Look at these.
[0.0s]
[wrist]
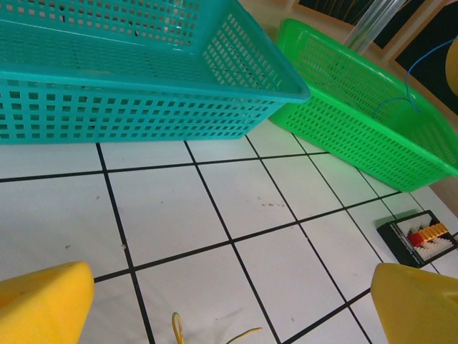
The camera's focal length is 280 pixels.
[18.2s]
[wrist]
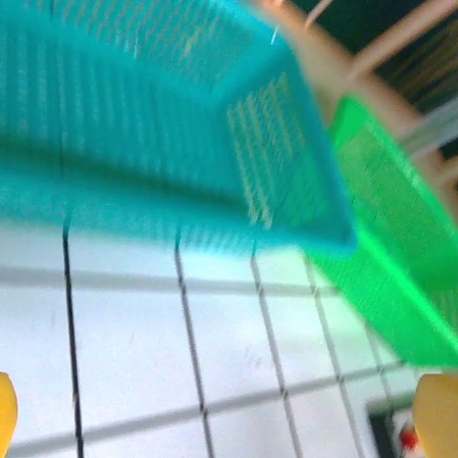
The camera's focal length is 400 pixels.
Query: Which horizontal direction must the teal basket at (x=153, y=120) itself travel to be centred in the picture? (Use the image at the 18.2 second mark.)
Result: right
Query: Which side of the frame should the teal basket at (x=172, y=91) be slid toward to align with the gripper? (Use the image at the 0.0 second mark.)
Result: right
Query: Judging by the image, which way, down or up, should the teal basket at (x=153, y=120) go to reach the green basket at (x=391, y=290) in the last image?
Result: down
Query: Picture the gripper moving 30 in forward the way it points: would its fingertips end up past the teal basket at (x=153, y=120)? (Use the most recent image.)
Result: Yes
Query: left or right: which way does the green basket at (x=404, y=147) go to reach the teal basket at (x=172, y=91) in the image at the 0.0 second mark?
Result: left
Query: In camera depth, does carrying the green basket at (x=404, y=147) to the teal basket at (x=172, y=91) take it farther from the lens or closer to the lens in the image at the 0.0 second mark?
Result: closer
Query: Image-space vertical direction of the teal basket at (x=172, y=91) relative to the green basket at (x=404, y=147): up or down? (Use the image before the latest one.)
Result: up
